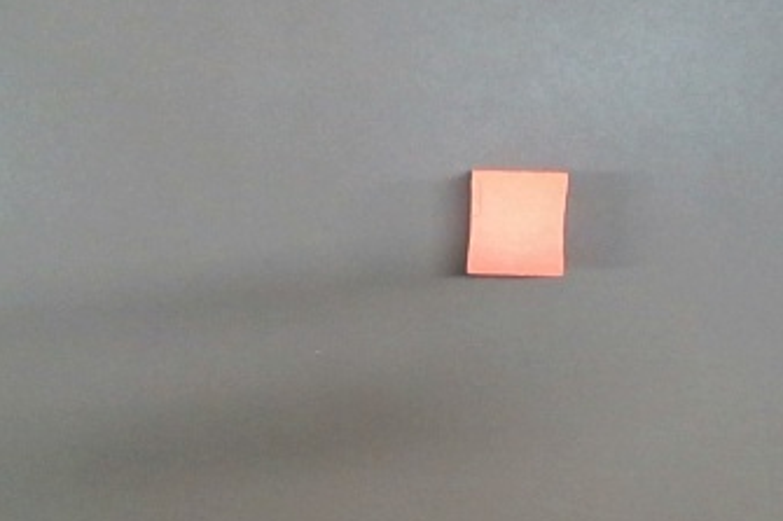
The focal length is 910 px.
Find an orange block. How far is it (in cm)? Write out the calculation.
Pixel: (517, 239)
Endpoints: (516, 274), (519, 171)
Span in pixels = √((519 − 516)² + (274 − 171)²) = 103 px
Real span ≈ 6.3 cm
Distance = focal length × real span ÷ span in pixels = 910 × 6.3 ÷ 103 = 55.7 cm
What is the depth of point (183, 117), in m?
0.608
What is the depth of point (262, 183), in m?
0.613
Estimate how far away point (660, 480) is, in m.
0.632
